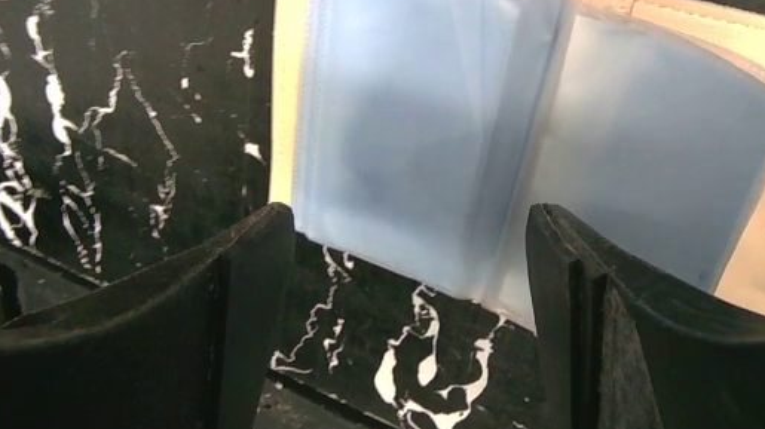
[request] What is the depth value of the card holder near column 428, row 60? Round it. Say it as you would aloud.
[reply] Six inches
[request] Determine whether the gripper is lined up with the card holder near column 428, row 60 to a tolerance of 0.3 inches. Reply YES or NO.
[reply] NO
